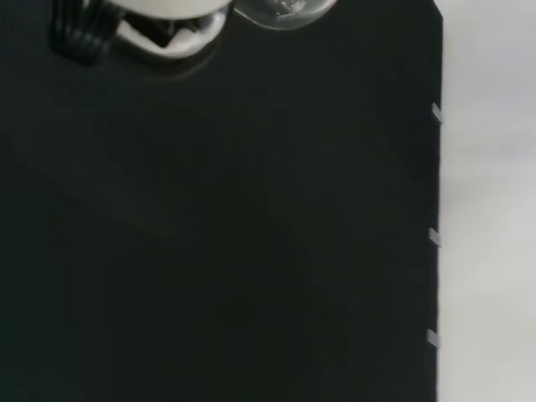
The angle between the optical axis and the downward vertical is 52 deg.
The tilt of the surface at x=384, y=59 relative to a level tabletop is 0 deg.
